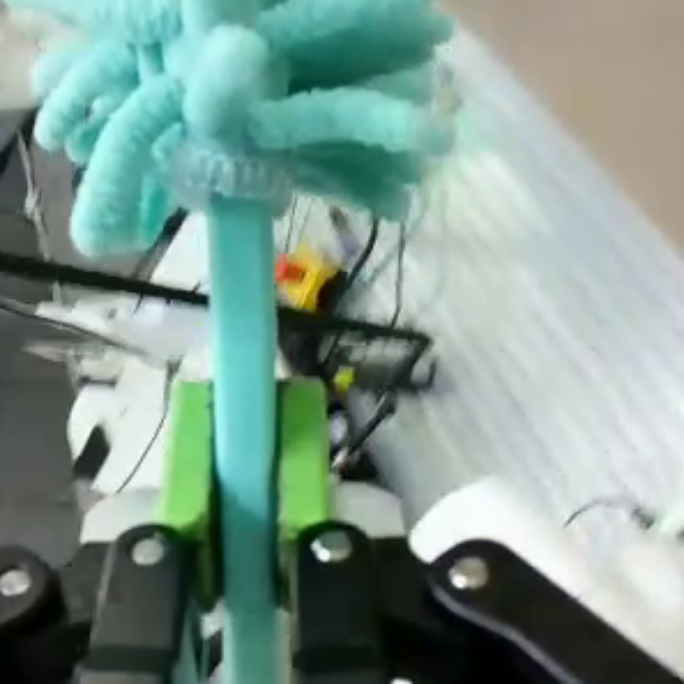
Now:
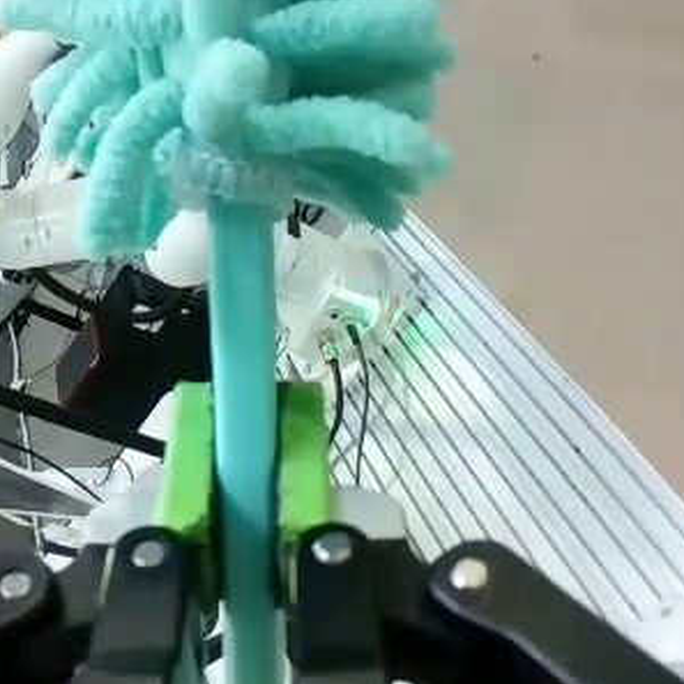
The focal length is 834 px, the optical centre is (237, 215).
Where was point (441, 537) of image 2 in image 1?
[489, 357]
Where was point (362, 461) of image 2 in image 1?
[403, 278]
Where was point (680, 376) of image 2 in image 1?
out of view
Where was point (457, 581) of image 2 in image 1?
on the gripper
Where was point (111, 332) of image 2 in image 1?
hidden
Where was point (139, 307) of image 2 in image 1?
hidden
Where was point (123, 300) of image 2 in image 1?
hidden
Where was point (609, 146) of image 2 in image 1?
out of view
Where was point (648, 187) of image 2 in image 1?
out of view
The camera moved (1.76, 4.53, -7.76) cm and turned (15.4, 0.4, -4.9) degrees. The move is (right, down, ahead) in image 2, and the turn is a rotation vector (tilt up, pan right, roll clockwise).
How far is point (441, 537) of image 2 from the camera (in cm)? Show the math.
In image 1: (489, 357)
Lens distortion: too large to triangulate
Estimated depth ≈ 95.8 cm
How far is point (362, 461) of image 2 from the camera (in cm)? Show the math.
In image 1: (403, 278)
Lens distortion: too large to triangulate
Estimated depth ≈ 112.7 cm
